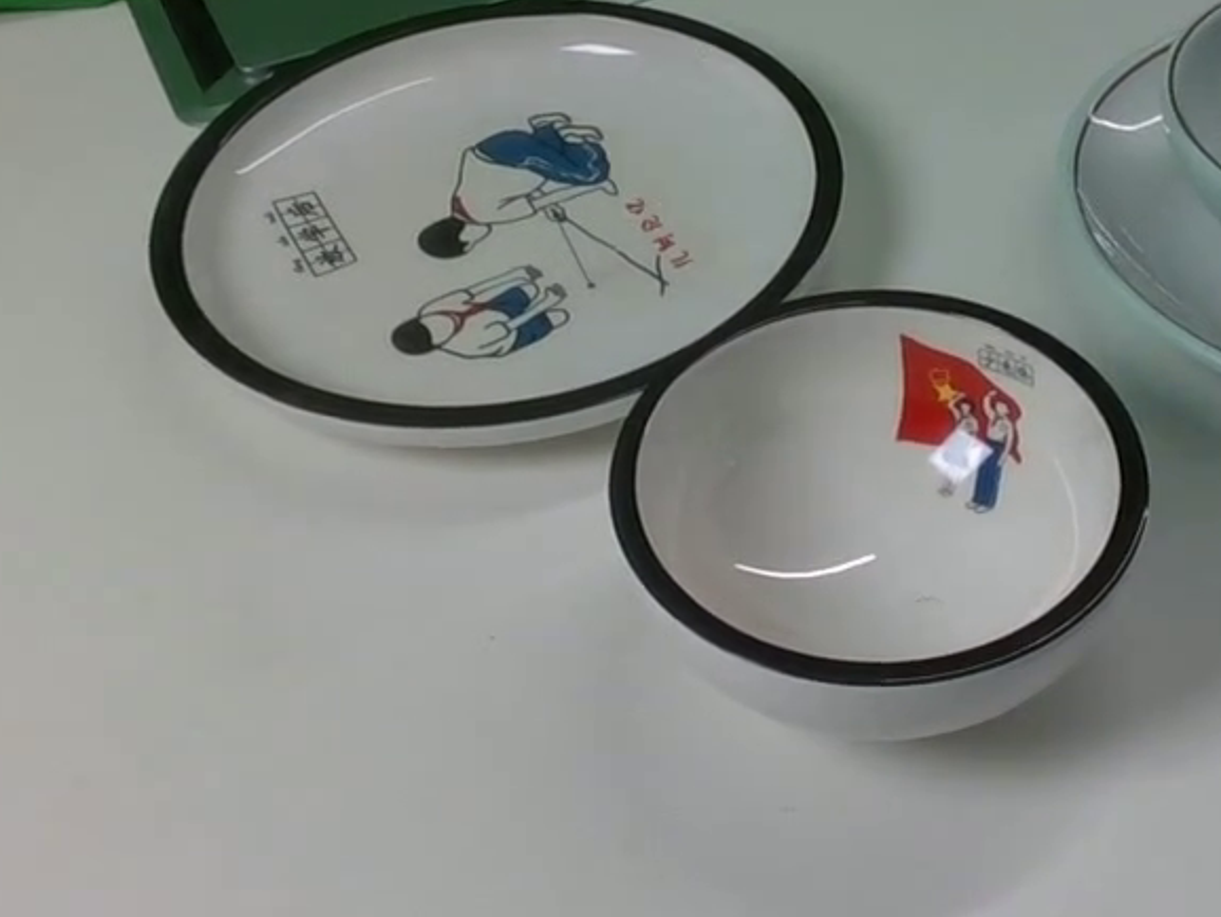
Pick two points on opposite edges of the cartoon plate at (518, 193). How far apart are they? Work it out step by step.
Actual size ≈ 19.0 cm
Edge pixels: (150, 244), (837, 209)
Apparent size = √((837 - 150)² + (244 - 209)²) = 688 px
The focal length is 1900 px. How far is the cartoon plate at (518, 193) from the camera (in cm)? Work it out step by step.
Depth = focal length · actual size / apparent size = 1900 · 19.0 / 688 = 52.5 cm
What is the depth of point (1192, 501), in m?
0.472
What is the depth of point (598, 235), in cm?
54.7
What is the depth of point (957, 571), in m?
0.441
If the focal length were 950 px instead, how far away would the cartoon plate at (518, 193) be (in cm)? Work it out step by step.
Depth = focal length · actual size / apparent size = 950 · 19.0 / 688 = 26.2 cm
